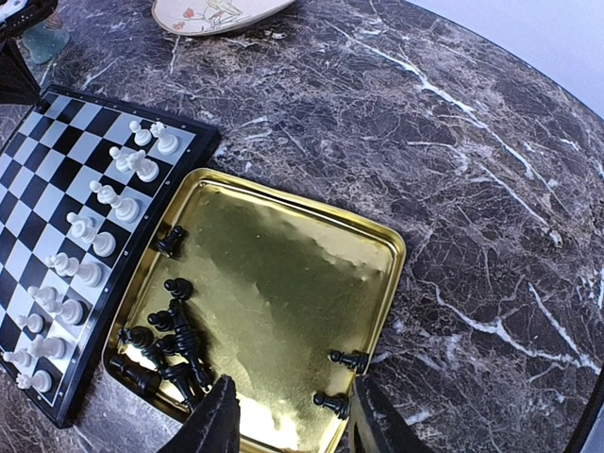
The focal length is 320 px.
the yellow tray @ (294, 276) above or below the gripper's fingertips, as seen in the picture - above
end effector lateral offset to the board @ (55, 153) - left 24.5 centimetres
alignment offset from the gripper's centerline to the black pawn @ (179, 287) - left 8.1 centimetres, then down 4.4 centimetres
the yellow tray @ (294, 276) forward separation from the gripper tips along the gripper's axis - 12.4 centimetres
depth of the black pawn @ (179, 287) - 21.6 centimetres
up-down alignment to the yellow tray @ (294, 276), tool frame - down 3.9 centimetres
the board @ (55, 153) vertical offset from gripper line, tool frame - up 4.2 centimetres
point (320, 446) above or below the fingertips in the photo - below
